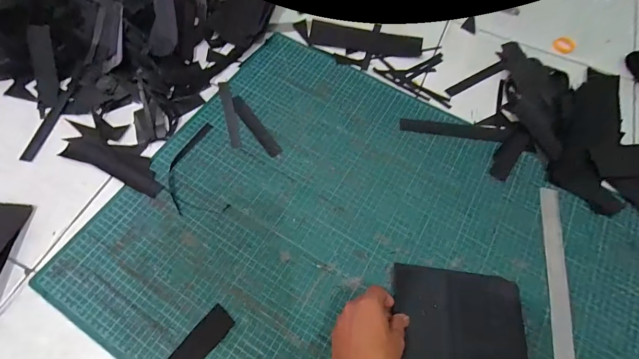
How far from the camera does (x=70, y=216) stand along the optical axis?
47.6 centimetres

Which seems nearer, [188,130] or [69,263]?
[69,263]

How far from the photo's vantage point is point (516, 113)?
23.03 inches

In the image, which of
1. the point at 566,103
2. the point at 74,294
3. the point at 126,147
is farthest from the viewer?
the point at 566,103

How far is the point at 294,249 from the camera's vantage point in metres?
0.463

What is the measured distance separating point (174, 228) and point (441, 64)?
23.26 inches

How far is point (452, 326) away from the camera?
0.433 metres

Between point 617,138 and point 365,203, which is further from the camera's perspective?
point 617,138

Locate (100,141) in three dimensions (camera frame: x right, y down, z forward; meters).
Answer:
(-0.375, -0.065, 0.532)

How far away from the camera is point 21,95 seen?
55.8cm

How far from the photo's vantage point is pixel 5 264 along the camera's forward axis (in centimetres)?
43.7

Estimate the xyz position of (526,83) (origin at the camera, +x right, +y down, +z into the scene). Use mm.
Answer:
(407, -190, 612)

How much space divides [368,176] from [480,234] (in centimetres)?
19.6

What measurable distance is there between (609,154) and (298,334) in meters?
0.613

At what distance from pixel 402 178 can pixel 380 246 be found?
0.124 metres

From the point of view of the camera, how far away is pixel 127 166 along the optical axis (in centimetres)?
51.4

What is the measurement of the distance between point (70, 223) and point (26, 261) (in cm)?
7.0

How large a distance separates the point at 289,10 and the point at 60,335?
2.264 ft

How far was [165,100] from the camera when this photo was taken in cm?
55.9

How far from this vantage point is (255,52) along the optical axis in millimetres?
630

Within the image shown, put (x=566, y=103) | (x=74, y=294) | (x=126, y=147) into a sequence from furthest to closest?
(x=566, y=103) → (x=126, y=147) → (x=74, y=294)

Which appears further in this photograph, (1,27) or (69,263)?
(1,27)

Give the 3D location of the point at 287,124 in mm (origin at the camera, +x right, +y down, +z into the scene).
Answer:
(-58, -99, 558)
